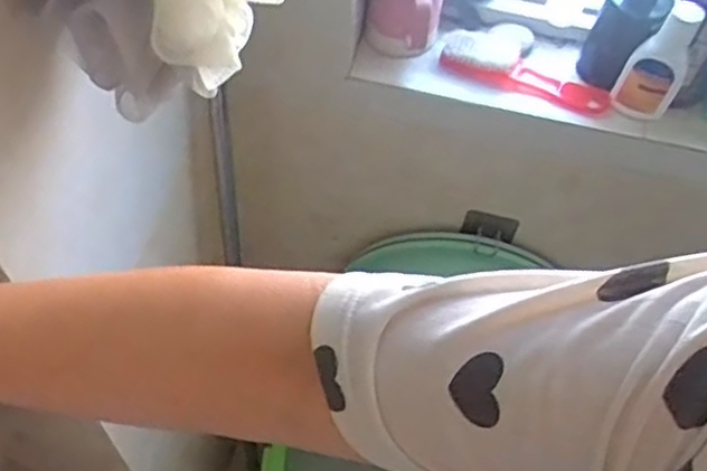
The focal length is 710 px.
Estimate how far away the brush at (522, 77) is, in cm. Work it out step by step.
Opposite edges: (441, 48), (610, 102)
Actual size across the line of sight ≈ 19.9 cm
Size in the image = sqrt((610 - 441)^2 + (102 - 48)^2) = 177 px
Depth = focal length * actual size / size in the image = 710 * 19.9 / 177 = 79.8 cm
